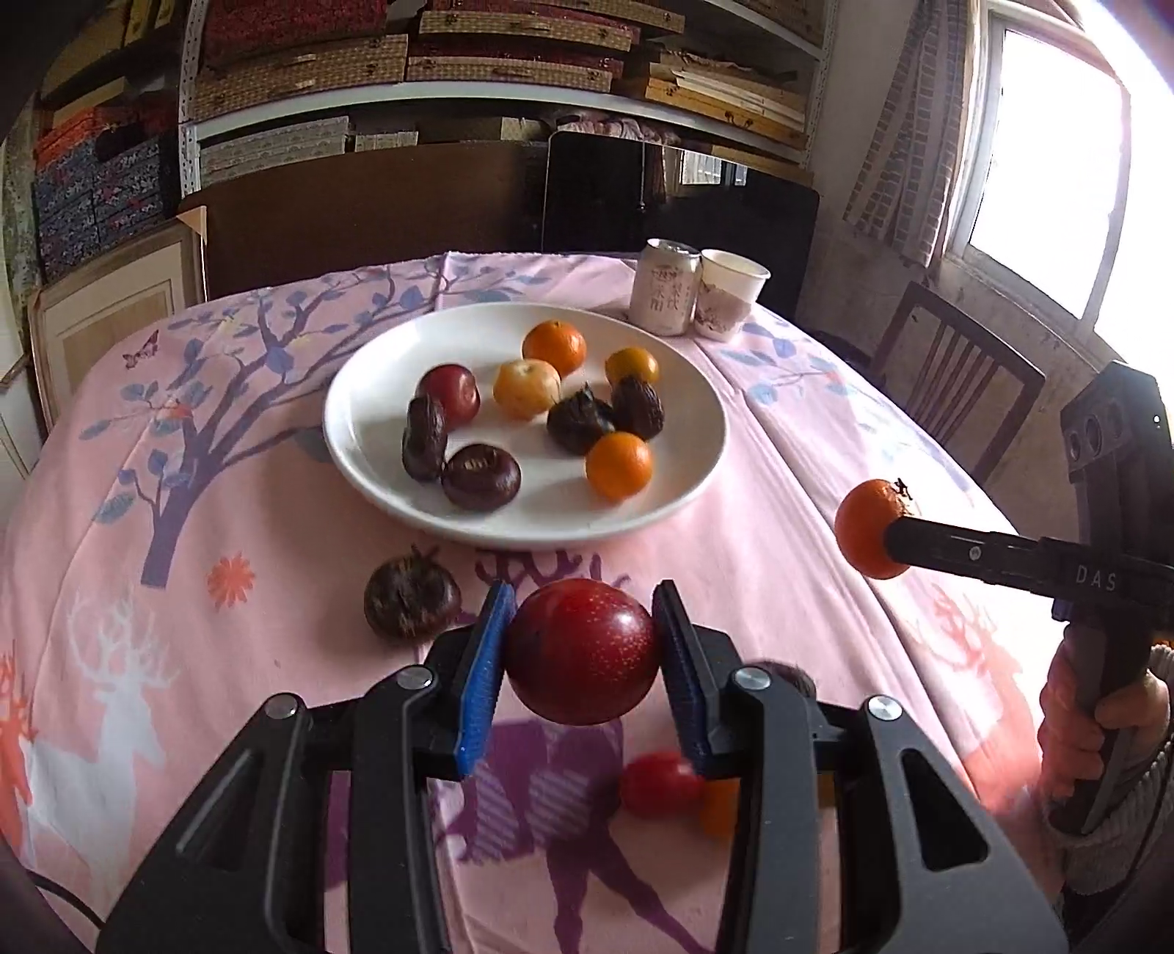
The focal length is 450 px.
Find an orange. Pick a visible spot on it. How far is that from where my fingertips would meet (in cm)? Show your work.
Where the fingertips would meet: pixel (580, 600), depth ≈ 13.1 cm
Orange: pixel (617, 459), depth ≈ 23.2 cm
Forward = object depth - fingertip depth = 23.2 - 13.1 = 10.1 cm
Right of the fingertips ≈ 1.9 cm
Down from the fingertips ≈ -4.7 cm
Straight-line distance = √(forward² + right² + down²) = √(10.1² + 1.9² + (-4.7)²) = 11.3 cm
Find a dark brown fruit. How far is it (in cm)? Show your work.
Pixel: (483, 475)
Opposite edges: (444, 468), (519, 487)
Apparent size = √((519 - 444)² + (487 - 468)²) = 77 px
Real size ≈ 3.9 cm
Distance = focal length × real size / apparent size = 450 × 3.9 / 77 = 22.8 cm
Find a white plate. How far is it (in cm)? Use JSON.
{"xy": [556, 508], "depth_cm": 24.0}
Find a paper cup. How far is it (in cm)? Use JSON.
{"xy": [731, 279], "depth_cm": 38.7}
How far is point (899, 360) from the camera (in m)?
0.752
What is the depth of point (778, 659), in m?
0.196
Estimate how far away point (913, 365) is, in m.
0.726
